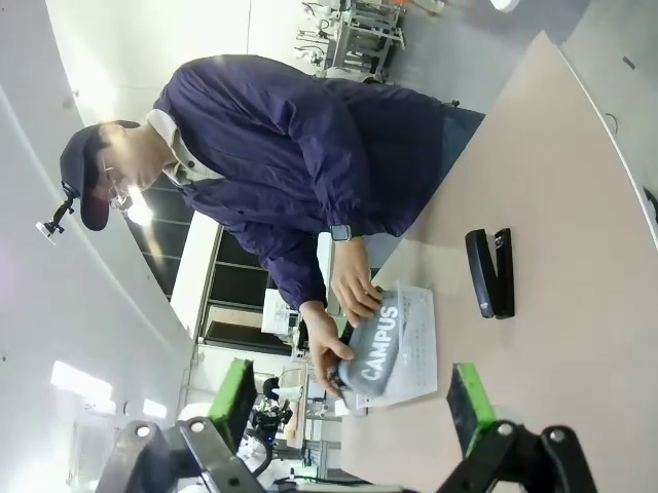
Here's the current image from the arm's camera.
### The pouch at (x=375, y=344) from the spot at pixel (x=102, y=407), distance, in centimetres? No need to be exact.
266 cm

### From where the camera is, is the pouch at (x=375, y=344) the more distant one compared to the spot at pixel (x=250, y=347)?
Nope

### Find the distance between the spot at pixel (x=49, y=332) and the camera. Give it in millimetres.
1753 mm

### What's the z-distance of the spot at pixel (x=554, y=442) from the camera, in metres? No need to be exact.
0.08 m

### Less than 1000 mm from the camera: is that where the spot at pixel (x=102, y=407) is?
Nope

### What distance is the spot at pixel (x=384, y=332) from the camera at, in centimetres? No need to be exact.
68 cm

